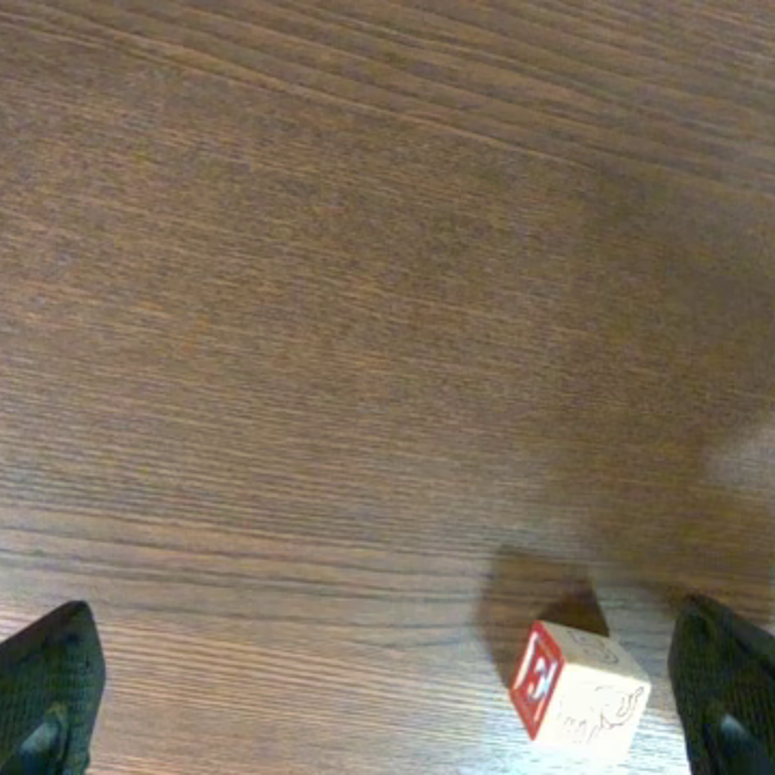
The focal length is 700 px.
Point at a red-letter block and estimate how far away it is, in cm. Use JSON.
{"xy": [584, 687], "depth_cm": 21.3}
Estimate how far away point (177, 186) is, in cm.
21.3
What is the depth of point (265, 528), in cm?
22.8
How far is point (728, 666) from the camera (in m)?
0.080
